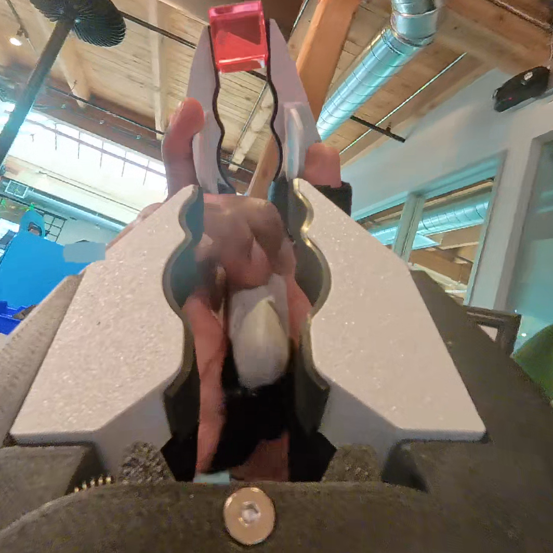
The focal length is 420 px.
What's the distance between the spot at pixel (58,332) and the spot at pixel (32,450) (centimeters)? 2.3 cm
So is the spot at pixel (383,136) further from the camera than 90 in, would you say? yes
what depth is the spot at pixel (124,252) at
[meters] 0.098 m
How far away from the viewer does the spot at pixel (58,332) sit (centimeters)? 7.9 cm
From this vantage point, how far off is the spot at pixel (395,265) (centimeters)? 9.8 cm
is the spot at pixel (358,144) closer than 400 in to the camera yes
